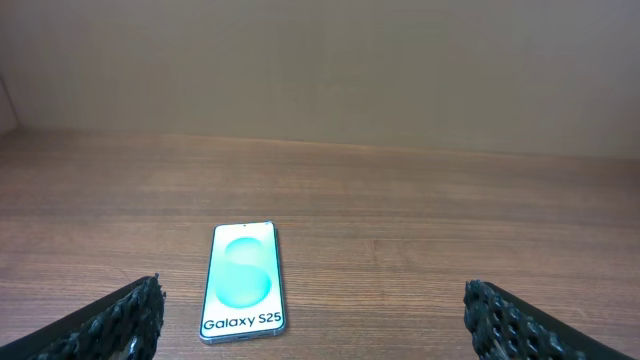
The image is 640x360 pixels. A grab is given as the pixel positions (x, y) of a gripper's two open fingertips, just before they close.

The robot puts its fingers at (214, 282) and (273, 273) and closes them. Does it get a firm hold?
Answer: No

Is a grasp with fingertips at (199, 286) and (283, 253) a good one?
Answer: Yes

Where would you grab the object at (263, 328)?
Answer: [[197, 278], [289, 269]]

